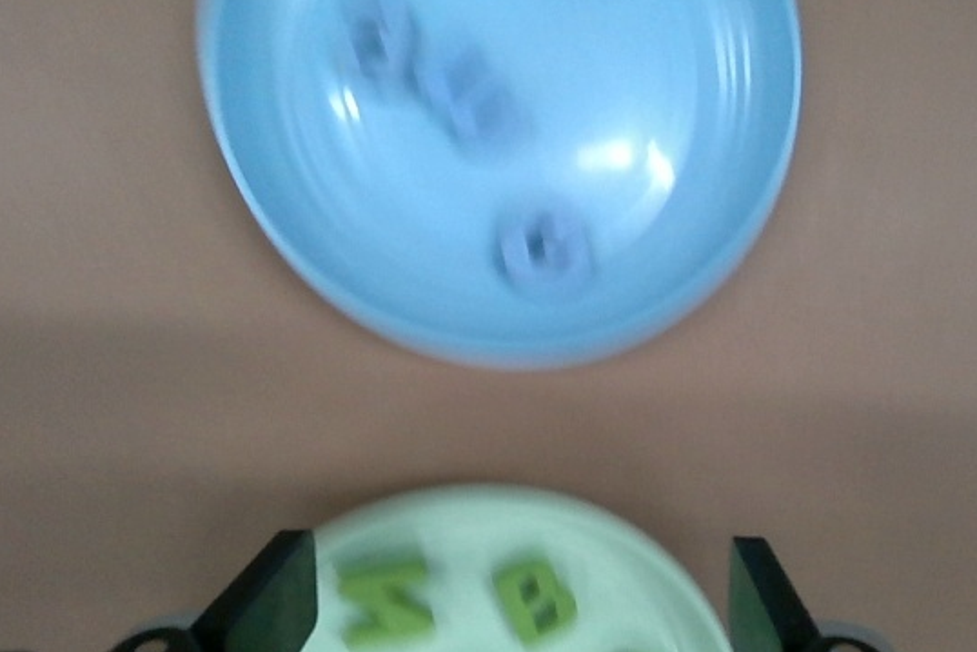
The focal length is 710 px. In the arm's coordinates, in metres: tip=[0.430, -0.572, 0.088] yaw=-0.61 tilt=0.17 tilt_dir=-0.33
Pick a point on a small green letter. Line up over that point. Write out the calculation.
Small green letter: pixel (378, 587)
Going straight down, the gripper lands at: (500, 470)
Offset right in the picture ≈ -0.043 m
Offset up in the picture ≈ -0.035 m
Picture right, in the arm's axes = (cos(yaw), sin(yaw)) = (cos(-0.61), sin(-0.61)) = (0.820, -0.573)
Picture up, in the arm's axes = (-sin(yaw), cos(yaw)) = (0.573, 0.820)
Move = offset right · picture right + offset up · picture up = -0.043 · (0.820, -0.573) + (-0.035) · (0.573, 0.820) = (-0.055, -0.004) m
New position = tip + move = (0.430, -0.572) + (-0.055, -0.004) = (0.375, -0.576) m
Length of the move = √((-0.055)² + (-0.004)²) = 0.055 m
Already lined up (within 0.02 m)? 0.055 ≥ 0.02, so no
